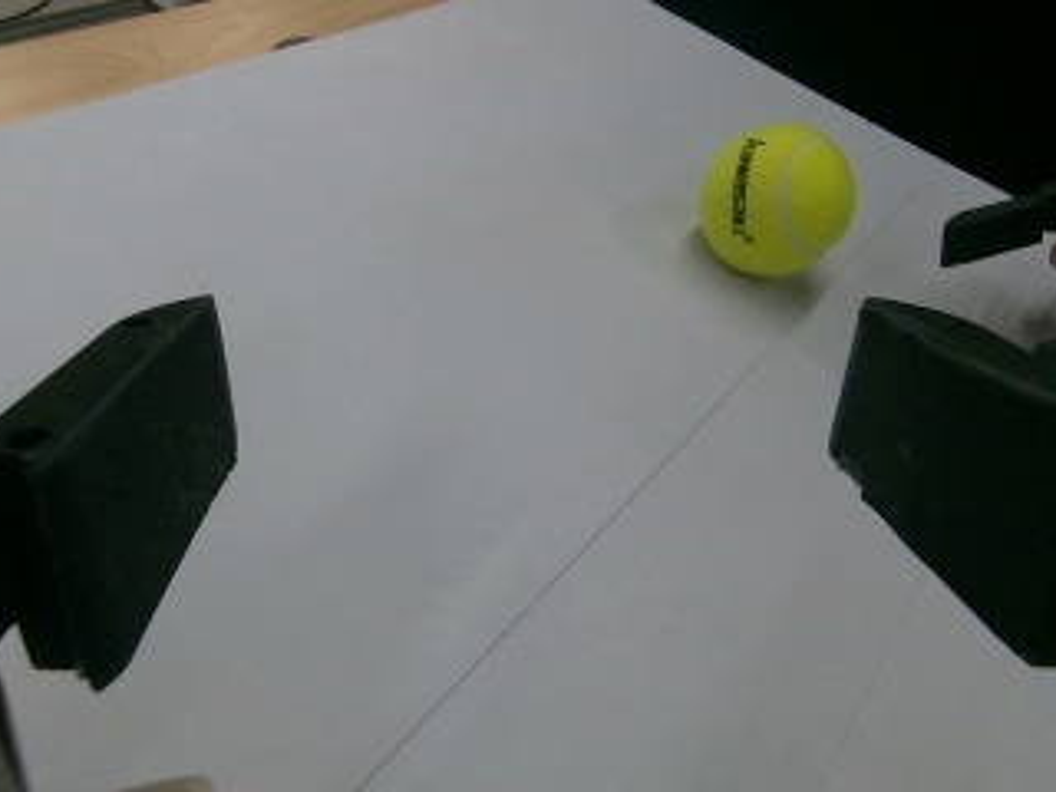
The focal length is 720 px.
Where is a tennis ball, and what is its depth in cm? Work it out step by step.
Pixel: (777, 202)
Edge pixels: (701, 199), (853, 199)
Apparent size = 853 - 701 = 152 px
Physical size ≈ 6.2 cm
Distance = focal length · physical size / apparent size = 720 · 6.2 / 152 = 29.4 cm
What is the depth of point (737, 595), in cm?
23.4
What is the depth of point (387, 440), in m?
0.245
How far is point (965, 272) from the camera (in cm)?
38.3
